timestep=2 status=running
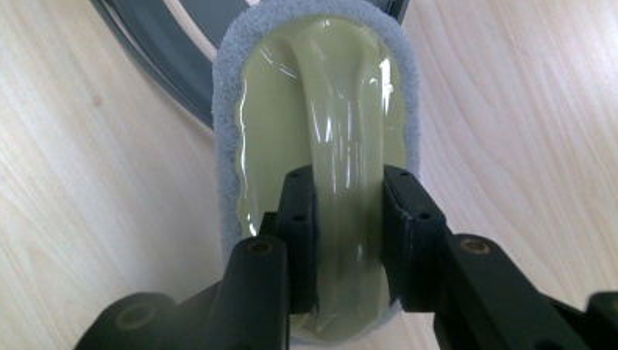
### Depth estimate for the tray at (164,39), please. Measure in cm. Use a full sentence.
The camera sees the tray at (164,39) at a depth of 20.3 cm.

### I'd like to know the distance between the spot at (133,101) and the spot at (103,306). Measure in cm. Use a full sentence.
distance from the spot at (133,101) to the spot at (103,306) is roughly 13.2 cm

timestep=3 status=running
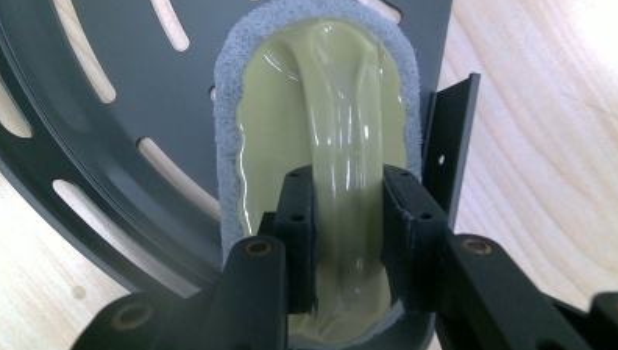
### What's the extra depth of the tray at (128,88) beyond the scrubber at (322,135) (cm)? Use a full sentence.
The tray at (128,88) sits deeper in the scene than the scrubber at (322,135), by 6.2 cm.

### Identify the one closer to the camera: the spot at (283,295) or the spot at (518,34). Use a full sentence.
Depth-wise, of the spot at (283,295) and the spot at (518,34), the nearer is the spot at (283,295).

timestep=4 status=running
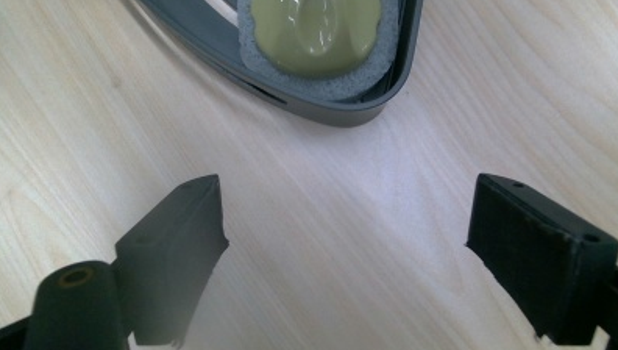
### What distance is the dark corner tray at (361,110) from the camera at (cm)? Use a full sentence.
The camera is separated from the dark corner tray at (361,110) by 14.9 cm.

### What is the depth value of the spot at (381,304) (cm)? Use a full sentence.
The image puts the spot at (381,304) at a depth of 18.6 cm.

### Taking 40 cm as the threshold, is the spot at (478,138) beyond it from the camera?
Nope.

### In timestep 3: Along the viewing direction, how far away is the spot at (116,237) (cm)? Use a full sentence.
From where the picture was taken, the spot at (116,237) is about 15.9 cm away.

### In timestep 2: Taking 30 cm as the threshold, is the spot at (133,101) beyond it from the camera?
Nope.

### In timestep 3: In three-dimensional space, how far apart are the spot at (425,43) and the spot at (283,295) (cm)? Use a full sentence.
As the crow flies, the spot at (425,43) to the spot at (283,295) is 14.2 cm.

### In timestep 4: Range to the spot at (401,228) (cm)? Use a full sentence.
Seen from the camera, the spot at (401,228) lies at a depth of 18.8 cm.

